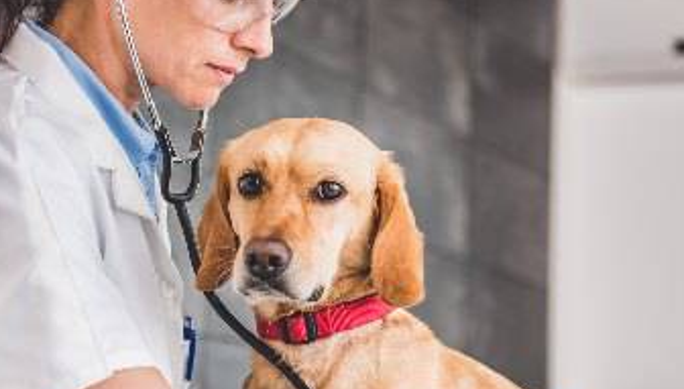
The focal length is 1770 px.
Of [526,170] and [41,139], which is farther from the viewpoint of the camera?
[526,170]

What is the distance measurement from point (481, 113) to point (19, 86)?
3.82 metres

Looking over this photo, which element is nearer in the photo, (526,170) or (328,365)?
(328,365)

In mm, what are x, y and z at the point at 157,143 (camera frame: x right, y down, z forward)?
(-150, -41, 1463)

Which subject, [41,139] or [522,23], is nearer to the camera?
[41,139]

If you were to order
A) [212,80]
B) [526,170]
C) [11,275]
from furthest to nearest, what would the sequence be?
[526,170]
[212,80]
[11,275]

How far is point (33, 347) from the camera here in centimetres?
119

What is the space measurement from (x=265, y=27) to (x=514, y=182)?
386cm

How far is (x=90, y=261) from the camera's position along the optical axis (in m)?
1.25

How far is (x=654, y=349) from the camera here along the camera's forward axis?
551 centimetres

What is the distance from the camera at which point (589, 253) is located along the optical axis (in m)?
5.65

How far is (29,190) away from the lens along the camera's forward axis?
4.02 ft

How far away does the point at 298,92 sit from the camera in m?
4.01

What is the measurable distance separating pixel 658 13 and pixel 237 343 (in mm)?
2295

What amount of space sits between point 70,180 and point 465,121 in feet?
12.2

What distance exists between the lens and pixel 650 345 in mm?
5518

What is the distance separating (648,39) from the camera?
555cm

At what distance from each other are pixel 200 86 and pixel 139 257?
0.55 ft

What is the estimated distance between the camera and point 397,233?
157 centimetres

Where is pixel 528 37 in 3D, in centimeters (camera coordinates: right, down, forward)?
(57, -48, 546)

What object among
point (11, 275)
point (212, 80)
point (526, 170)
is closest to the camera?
point (11, 275)

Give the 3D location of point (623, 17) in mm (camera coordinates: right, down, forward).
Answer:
(892, -562, 5585)

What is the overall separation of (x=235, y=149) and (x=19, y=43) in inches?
11.8
